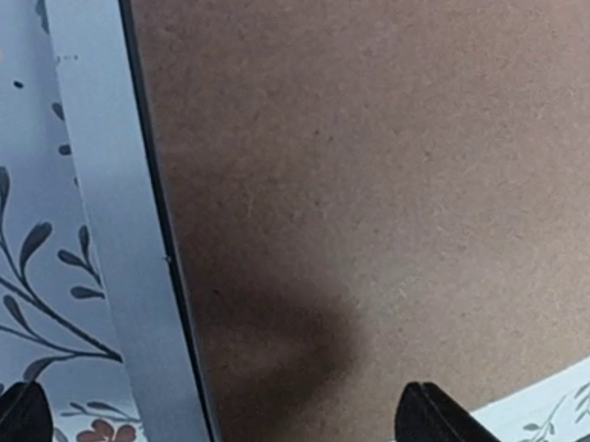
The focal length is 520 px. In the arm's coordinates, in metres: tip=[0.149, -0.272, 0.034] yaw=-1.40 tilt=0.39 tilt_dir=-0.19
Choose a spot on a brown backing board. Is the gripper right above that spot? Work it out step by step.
Brown backing board: pixel (426, 12)
Going straight down, the gripper lands at: (209, 360)
Gap right in the image ≈ 0.054 m
Gap up in the image ≈ 0.083 m
Image right, in the arm's axes = (cos(yaw), sin(yaw)) = (cos(-1.40), sin(-1.40)) = (0.170, -0.985)
Image up, in the arm's axes = (-sin(yaw), cos(yaw)) = (0.985, 0.170)
Move = gap right × image right + gap up × image up = 0.054 × (0.170, -0.985) + 0.083 × (0.985, 0.170) = (0.091, -0.039) m
Target = tip + move = (0.149, -0.272) + (0.091, -0.039) = (0.240, -0.311) m
Length of the move = √(0.091² + (-0.039)²) = 0.099 m
Lined up (within 0.02 m)? 0.099 ≥ 0.02, so no
